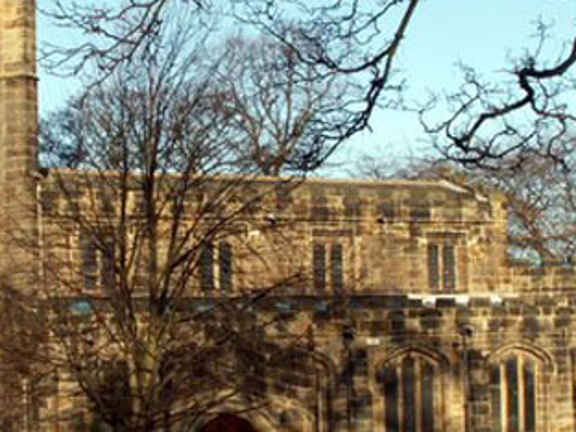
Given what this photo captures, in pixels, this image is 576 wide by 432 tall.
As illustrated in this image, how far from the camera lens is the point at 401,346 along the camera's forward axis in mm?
31619

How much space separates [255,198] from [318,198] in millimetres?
14771

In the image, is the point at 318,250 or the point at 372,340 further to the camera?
the point at 318,250

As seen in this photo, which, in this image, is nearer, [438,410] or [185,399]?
[185,399]

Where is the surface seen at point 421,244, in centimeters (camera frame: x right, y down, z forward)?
(388, 83, 3922)

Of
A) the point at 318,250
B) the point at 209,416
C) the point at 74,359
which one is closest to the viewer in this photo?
the point at 74,359

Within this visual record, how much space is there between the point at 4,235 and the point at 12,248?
0.44 m

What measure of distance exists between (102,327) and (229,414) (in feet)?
18.2

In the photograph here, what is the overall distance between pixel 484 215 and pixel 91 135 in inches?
797

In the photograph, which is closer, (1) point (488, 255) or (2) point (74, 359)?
(2) point (74, 359)

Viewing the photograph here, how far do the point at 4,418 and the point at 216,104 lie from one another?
10.8m

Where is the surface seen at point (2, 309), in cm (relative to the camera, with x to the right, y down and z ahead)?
(-572, 187, 2668)

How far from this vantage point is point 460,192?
41.7m

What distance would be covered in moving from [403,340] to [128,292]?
40.1 ft

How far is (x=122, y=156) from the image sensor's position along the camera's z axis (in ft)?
69.4

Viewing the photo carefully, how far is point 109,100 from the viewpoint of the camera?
20.9 m

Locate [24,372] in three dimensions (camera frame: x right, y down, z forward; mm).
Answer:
(-4544, 2696, 23005)

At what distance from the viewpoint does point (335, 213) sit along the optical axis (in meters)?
37.0

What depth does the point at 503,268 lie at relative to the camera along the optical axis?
1581 inches

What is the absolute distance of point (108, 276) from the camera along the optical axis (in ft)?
72.6

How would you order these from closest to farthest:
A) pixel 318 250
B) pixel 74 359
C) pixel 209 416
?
pixel 74 359 < pixel 209 416 < pixel 318 250

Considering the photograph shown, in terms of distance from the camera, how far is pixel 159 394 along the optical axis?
20658 millimetres

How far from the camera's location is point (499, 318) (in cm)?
3355
